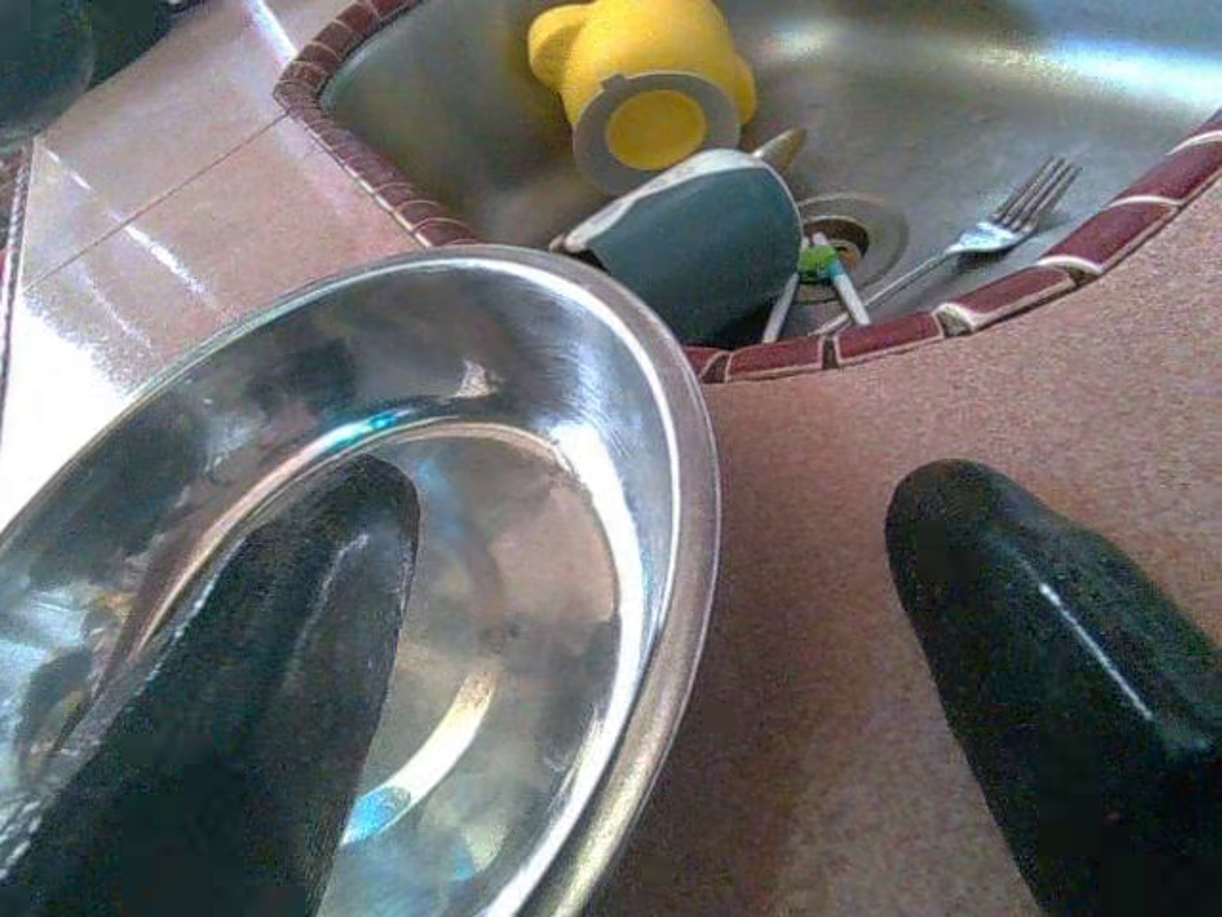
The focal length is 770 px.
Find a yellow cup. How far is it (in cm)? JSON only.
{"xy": [652, 77], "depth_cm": 40.1}
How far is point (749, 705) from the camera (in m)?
0.102
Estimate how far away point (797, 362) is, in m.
0.137
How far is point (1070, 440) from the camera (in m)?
0.107
